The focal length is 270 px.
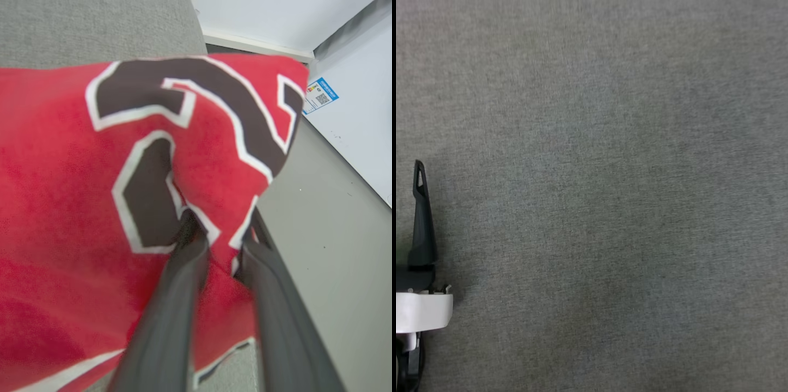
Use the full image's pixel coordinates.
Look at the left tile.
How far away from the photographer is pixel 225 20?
1.714 feet

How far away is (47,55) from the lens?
15.6cm

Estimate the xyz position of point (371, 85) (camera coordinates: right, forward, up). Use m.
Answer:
(0.363, 0.515, 0.229)

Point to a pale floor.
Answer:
(364, 282)

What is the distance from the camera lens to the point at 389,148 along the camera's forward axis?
0.541m

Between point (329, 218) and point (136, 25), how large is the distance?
558 mm

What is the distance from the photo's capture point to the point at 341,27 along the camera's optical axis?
0.592 m

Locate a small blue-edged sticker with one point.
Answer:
[320, 95]

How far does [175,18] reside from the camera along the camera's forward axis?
0.690 ft

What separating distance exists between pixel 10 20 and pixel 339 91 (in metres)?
0.634

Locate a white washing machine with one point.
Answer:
[364, 163]

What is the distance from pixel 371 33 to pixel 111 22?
590 millimetres

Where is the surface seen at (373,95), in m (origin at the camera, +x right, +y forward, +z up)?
(0.374, 0.521, 0.213)

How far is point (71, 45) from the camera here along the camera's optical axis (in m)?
0.164

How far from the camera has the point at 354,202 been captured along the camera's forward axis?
624 mm

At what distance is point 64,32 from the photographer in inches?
6.45
